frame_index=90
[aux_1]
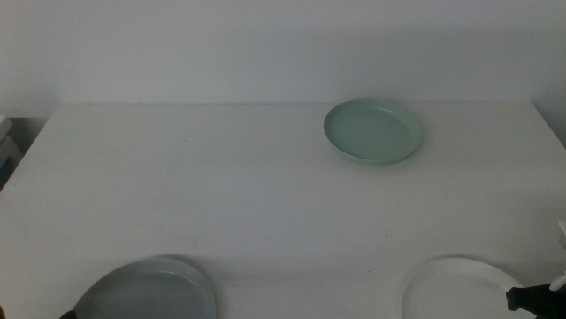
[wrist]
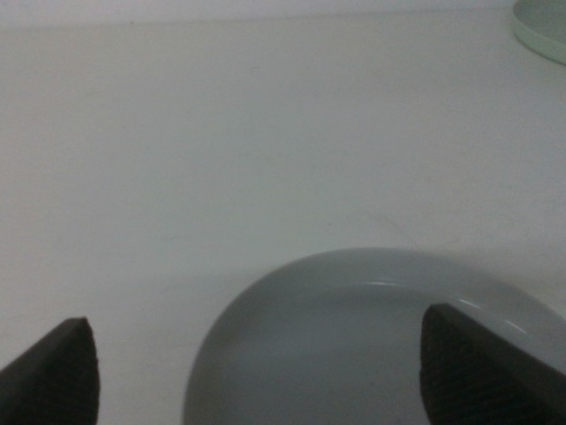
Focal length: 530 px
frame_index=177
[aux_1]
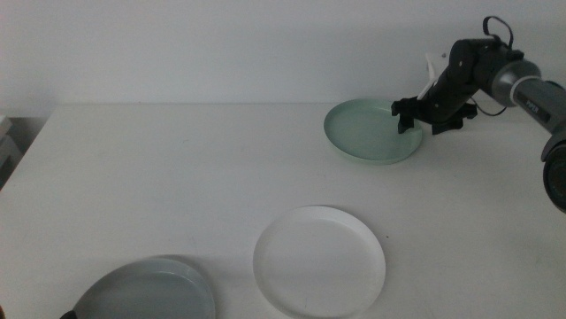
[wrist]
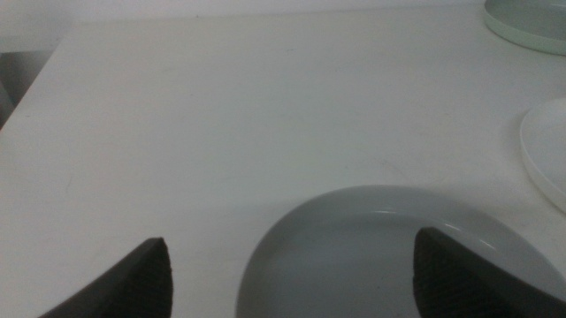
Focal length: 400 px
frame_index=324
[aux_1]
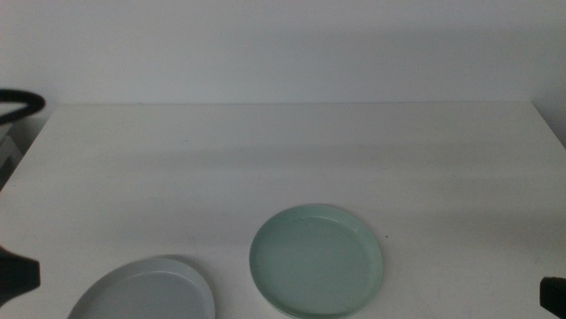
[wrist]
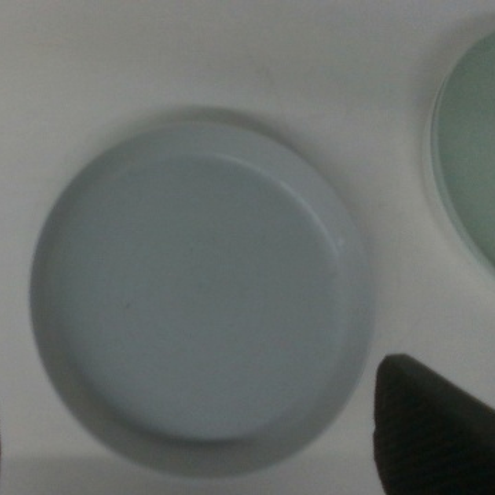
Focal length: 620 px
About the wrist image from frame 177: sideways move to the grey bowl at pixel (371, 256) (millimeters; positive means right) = 51
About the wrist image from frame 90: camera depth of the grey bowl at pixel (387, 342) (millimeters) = 251
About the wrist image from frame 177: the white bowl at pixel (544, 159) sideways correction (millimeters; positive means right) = 204
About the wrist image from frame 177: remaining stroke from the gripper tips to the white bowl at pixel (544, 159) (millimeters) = 195
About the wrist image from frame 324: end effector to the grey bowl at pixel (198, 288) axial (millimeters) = 201
